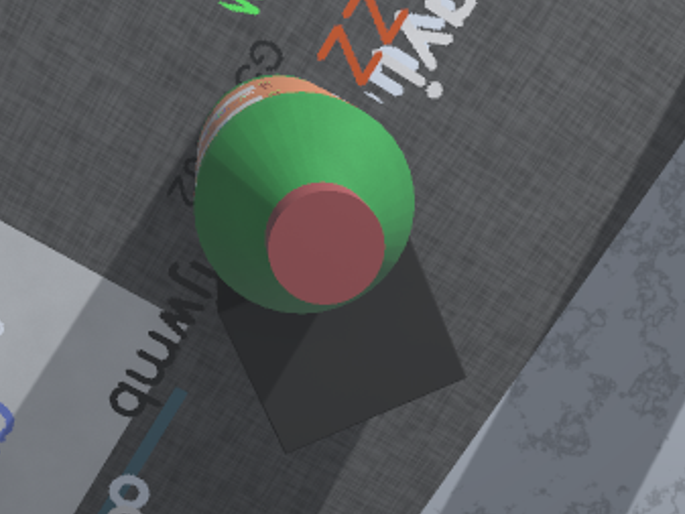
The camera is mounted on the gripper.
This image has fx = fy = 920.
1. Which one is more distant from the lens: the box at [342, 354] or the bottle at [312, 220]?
The farther one is the box.
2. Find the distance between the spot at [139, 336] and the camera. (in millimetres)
The camera is 419 millimetres from the spot at [139, 336].
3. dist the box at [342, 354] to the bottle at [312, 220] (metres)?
Around 0.131 metres.
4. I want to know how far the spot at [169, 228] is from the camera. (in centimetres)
The spot at [169, 228] sits about 40.9 centimetres away.
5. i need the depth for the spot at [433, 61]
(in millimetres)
Depth: 408 millimetres.
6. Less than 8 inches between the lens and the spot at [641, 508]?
No
